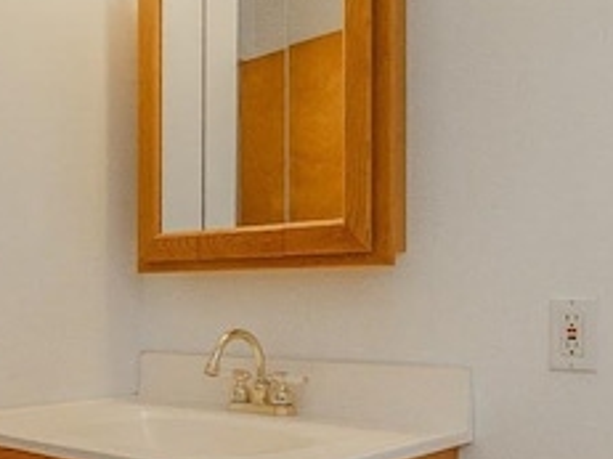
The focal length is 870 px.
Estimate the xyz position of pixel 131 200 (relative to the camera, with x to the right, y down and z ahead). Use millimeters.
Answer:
(-396, -64, 1932)

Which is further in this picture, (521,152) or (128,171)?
(128,171)

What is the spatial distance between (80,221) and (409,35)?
750mm

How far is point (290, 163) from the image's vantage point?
1653 millimetres

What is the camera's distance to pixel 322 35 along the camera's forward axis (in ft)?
5.35

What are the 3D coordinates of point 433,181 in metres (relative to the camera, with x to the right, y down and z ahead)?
(0.21, -0.08, 1.55)

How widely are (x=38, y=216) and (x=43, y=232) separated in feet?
0.11

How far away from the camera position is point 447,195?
5.04 feet

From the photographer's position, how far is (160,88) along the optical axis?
184cm

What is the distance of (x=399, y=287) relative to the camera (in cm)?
157

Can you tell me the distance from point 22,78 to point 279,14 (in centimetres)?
52

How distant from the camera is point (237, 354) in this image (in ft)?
5.77

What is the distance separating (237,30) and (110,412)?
0.80 m

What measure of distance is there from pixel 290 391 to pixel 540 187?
56 cm

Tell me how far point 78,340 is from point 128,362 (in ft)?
0.51

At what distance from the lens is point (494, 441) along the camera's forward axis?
4.73ft

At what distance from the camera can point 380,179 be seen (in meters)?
1.53

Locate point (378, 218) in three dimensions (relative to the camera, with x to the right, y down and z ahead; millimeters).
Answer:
(114, -13, 1524)

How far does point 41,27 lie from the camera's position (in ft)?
5.79

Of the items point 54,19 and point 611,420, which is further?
point 54,19
